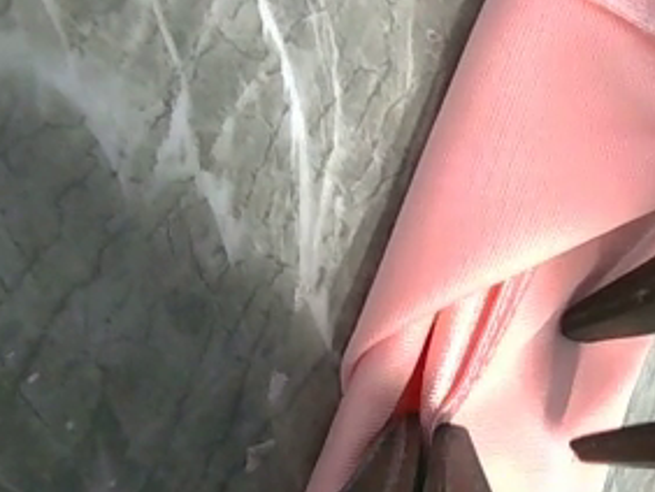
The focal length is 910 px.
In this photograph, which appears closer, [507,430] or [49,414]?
[49,414]

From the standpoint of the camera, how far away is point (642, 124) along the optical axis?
0.141 metres

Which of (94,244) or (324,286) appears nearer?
(94,244)

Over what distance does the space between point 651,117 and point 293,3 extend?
0.060m

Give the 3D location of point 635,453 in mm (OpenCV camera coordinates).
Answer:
(53, 36, 149)

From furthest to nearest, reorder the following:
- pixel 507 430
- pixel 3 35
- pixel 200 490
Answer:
1. pixel 507 430
2. pixel 200 490
3. pixel 3 35

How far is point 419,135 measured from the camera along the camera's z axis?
0.140 metres

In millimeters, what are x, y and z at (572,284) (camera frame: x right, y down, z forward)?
(45, 7, 164)

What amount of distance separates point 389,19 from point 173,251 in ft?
0.147

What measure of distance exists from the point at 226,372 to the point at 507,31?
65mm

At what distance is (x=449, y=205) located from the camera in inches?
5.31

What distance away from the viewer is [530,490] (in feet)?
0.555

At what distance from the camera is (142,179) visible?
0.110 meters

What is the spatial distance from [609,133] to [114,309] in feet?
0.257

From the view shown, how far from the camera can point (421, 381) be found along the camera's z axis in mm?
141

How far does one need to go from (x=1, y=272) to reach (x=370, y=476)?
0.049m

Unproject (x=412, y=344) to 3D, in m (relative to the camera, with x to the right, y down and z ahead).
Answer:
(0.013, 0.015, 0.137)

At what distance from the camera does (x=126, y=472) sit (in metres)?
0.118

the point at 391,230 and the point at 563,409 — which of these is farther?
the point at 563,409

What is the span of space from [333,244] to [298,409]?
2.5 cm

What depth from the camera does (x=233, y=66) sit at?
115 millimetres

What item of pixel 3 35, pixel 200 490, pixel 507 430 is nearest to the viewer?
pixel 3 35

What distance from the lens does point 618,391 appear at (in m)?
0.182
